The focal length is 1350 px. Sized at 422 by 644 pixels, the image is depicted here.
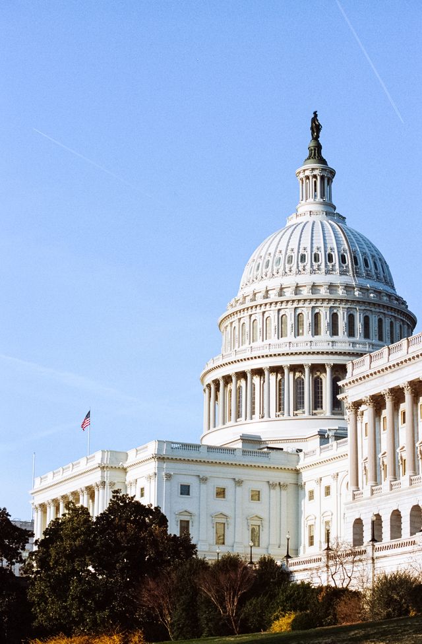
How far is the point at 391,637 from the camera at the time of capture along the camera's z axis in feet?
195

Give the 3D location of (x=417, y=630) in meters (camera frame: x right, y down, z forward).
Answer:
(9.15, 13.69, 59.88)

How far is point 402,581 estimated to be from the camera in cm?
7425

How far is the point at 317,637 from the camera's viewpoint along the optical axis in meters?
65.6

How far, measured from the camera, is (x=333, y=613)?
77.9 meters

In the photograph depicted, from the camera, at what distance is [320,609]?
258 feet

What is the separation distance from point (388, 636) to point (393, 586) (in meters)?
14.4

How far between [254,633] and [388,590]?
10136 millimetres

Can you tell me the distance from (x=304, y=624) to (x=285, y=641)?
1036cm

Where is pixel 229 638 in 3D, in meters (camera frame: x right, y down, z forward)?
(1.07, 18.67, 79.62)

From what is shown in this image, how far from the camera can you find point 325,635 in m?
66.1

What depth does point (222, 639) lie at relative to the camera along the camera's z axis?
79.7 m

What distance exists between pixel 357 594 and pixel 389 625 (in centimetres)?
1645

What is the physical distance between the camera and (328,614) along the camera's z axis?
7825cm

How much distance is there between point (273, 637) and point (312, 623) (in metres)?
5.55

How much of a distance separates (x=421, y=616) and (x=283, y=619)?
1533 cm

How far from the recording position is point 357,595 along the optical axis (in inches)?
3132

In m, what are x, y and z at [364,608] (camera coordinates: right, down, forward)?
(8.60, 15.97, 75.31)
